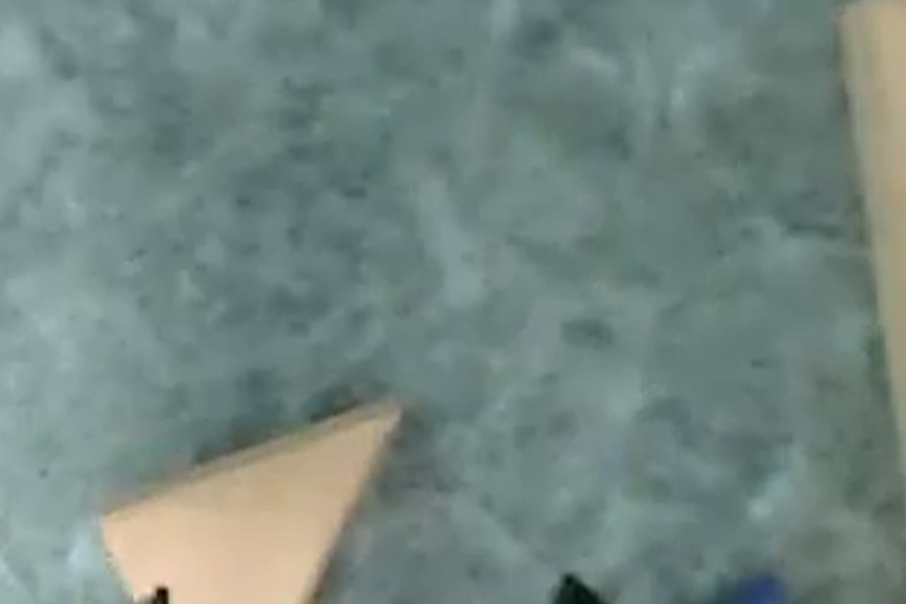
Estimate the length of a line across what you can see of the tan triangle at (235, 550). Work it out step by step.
True span: about 2.3 cm
Edges: (136, 500), (317, 591)
Span in the image = sqrt((317 - 136)^2 + (591 - 500)^2) = 203 px
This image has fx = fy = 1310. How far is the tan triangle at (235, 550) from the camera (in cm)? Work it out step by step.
Distance from the camera = focal length * true span / span in the image = 1310 * 2.3 / 203 = 14.8 cm
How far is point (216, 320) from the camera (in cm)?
14.5
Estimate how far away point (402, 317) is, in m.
0.144
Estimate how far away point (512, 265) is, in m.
0.143
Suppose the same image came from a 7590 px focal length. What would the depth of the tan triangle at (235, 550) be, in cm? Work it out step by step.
Distance from the camera = focal length * true span / span in the image = 7590 * 2.3 / 203 = 86.0 cm
